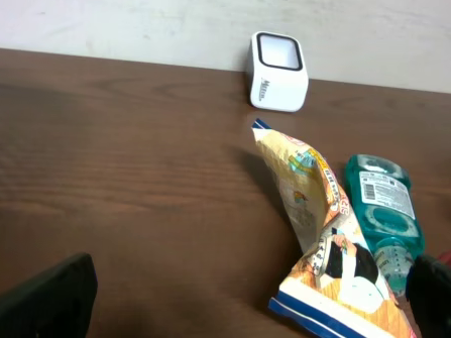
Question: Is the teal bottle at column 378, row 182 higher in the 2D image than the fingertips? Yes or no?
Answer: yes

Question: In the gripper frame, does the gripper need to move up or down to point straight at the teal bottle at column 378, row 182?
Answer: down

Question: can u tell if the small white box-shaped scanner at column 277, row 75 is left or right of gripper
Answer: right

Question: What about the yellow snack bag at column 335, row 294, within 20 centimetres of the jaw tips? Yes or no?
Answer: yes

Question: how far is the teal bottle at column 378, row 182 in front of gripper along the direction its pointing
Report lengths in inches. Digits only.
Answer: 9.6

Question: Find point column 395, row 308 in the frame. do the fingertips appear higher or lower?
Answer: higher

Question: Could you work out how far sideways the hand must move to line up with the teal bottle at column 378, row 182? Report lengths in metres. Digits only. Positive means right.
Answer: 0.144

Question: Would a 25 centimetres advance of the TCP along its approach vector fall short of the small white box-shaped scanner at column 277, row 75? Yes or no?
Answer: yes

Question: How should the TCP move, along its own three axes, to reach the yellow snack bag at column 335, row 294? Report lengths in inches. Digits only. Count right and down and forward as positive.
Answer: (2.1, 3.6, 2.9)

